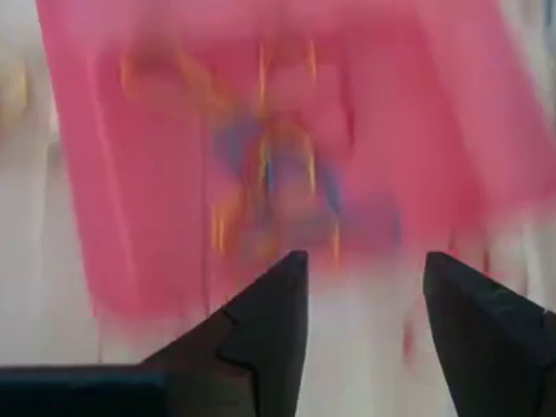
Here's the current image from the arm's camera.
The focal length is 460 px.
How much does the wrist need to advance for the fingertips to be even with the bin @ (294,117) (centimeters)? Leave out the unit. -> 20.2
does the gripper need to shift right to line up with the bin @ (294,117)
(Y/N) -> N.
